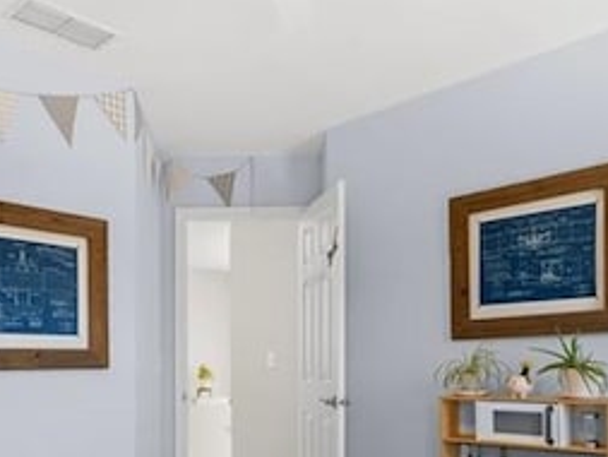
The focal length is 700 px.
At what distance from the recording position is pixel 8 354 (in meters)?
2.56

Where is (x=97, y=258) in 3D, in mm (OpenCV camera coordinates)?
(-884, 136, 2949)

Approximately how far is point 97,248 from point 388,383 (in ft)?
5.08

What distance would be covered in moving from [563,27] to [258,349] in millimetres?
3851

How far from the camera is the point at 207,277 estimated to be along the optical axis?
25.5 ft

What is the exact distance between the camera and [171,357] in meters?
4.02

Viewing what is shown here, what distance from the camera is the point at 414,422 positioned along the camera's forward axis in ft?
10.9

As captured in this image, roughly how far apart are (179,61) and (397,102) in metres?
1.12

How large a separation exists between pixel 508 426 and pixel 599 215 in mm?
907

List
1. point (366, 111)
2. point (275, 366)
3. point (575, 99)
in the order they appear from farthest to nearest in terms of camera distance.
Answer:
1. point (275, 366)
2. point (366, 111)
3. point (575, 99)

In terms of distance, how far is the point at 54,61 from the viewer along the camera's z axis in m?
2.95

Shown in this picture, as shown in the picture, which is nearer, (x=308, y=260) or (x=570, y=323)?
(x=570, y=323)

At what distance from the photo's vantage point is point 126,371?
3.01 metres

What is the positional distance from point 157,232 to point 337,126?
3.79 feet

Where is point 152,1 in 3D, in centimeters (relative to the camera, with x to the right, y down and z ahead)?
(-53, -77, 255)

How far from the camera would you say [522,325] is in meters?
3.00

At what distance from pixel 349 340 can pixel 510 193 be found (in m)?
1.11

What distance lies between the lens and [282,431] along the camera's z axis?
18.7 ft

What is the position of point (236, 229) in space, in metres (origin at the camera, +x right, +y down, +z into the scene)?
(-0.62, 0.04, 6.31)

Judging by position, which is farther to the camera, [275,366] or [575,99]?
[275,366]

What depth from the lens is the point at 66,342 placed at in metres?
2.78

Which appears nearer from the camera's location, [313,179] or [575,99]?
[575,99]

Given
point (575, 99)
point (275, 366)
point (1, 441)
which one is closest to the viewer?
point (1, 441)
